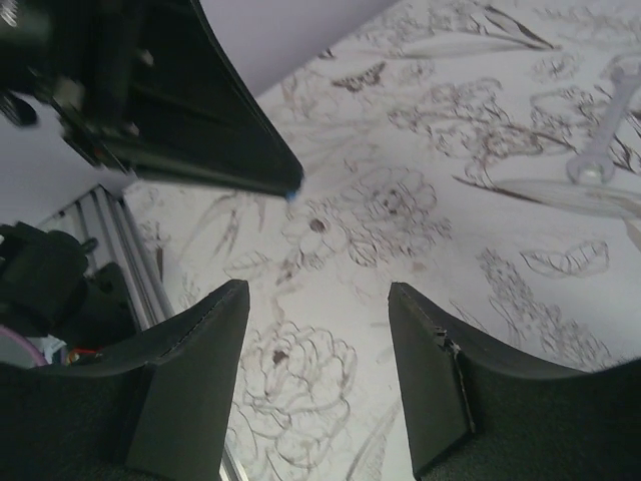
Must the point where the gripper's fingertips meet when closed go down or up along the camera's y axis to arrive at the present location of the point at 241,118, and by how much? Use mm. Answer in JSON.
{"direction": "up", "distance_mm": 73}

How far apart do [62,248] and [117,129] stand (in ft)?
0.96

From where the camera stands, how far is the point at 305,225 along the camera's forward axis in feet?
1.50

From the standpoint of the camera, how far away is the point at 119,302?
457mm

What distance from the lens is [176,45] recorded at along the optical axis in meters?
0.16

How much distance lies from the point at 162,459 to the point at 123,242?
0.54m

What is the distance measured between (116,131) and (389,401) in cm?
26.7

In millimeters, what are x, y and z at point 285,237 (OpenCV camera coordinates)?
(-43, -5, 454)

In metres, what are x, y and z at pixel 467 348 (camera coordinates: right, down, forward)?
(0.031, 0.023, 0.084)

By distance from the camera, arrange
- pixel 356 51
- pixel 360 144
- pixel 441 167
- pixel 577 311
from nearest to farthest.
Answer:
pixel 577 311
pixel 441 167
pixel 360 144
pixel 356 51

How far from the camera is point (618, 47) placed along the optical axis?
458mm

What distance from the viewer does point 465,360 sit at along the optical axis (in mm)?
76

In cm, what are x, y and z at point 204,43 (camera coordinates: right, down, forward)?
(-5.1, -8.5, 16.7)

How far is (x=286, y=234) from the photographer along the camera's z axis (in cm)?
45.7

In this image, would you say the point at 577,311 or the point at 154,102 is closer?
the point at 154,102

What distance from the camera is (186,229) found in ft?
1.71

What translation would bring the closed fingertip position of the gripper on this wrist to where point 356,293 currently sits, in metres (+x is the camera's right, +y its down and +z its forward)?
(0.037, 0.030, 0.230)

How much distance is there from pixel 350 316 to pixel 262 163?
8.68 inches

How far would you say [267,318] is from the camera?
39.5 cm

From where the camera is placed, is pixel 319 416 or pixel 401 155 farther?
pixel 401 155

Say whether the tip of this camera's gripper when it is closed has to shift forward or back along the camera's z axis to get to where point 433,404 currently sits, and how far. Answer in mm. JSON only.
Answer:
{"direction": "back", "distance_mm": 59}

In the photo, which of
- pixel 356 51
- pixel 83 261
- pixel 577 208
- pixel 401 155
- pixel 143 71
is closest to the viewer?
pixel 143 71

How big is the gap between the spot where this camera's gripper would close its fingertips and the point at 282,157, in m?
0.07

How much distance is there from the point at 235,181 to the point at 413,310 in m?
0.10

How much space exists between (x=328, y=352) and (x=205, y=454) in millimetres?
261

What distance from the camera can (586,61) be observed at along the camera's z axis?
46.2 centimetres

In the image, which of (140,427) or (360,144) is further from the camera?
(360,144)
